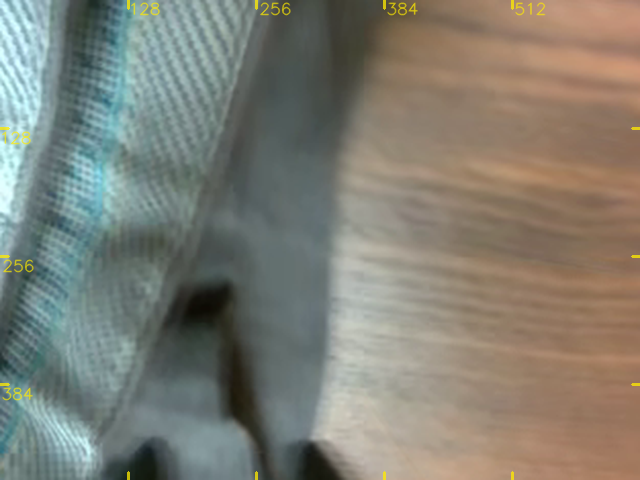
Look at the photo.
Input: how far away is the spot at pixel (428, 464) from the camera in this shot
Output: Approx. 18.2cm
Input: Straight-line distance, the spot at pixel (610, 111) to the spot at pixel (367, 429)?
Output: Approx. 9.5cm
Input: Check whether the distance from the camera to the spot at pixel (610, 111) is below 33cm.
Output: Yes
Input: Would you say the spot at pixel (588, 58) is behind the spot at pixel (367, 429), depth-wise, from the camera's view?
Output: No
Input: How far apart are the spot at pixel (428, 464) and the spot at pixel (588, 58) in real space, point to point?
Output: Approx. 10.9cm
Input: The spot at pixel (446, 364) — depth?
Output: Approx. 16.6cm
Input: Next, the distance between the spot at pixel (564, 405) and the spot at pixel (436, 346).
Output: Approx. 3.6cm
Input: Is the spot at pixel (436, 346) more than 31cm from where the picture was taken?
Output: No
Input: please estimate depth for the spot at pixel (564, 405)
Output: Approx. 17.1cm
